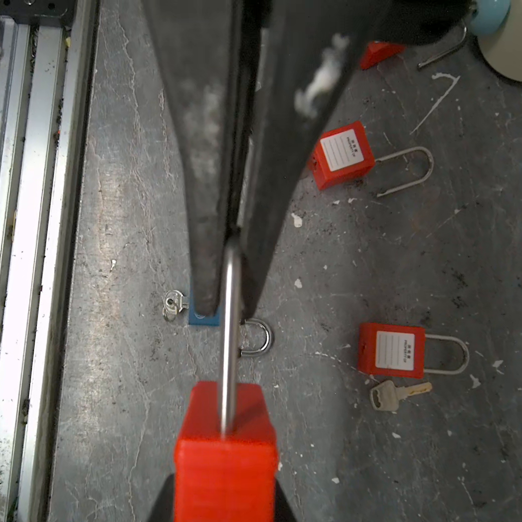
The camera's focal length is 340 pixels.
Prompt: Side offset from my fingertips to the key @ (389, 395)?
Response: 5.7 in right

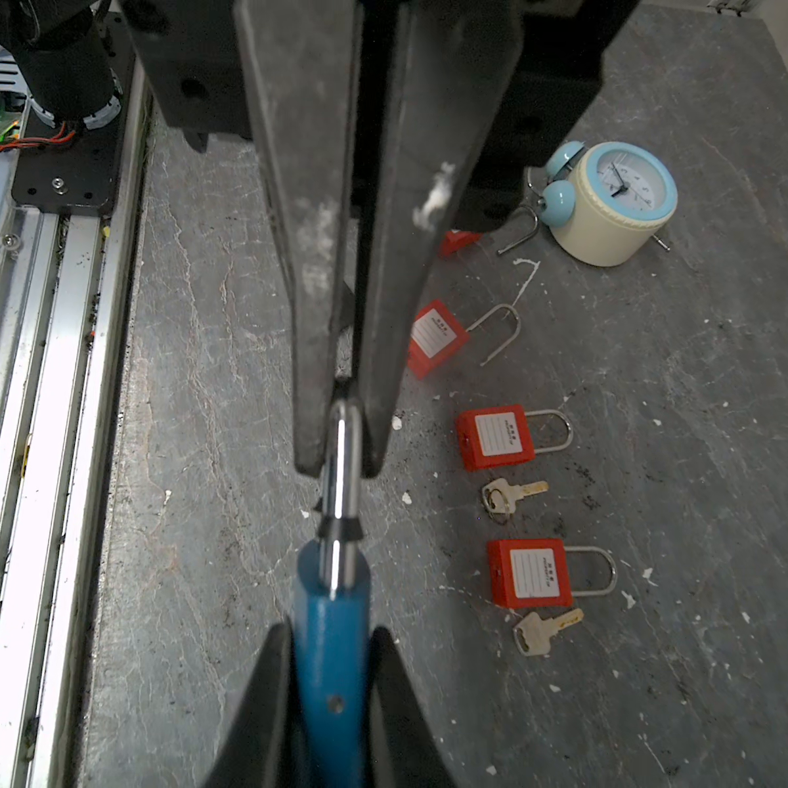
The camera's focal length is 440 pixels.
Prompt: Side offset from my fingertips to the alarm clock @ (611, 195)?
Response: 9.3 in right

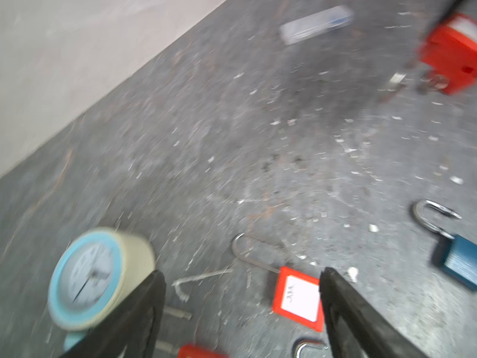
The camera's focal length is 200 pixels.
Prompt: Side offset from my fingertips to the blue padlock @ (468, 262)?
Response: 8.1 in right

